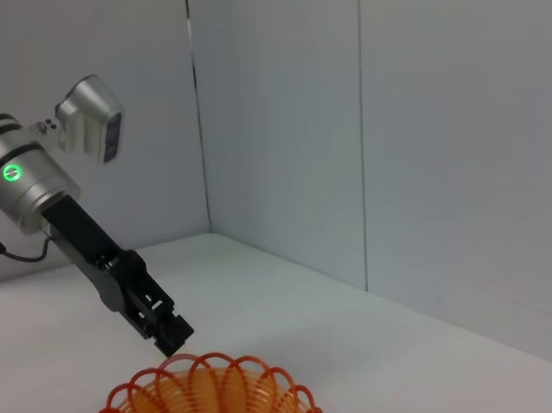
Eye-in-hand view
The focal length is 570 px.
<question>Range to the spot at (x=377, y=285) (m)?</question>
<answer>0.645 m.</answer>
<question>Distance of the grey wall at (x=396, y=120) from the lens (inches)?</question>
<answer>22.4 in.</answer>
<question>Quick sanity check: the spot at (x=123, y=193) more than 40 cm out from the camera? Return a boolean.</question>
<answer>True</answer>
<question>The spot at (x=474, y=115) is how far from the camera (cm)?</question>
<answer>49.4 cm.</answer>
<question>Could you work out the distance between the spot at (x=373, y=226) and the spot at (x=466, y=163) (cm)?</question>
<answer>14.8 cm.</answer>
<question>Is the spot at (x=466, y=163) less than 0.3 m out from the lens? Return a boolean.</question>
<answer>False</answer>
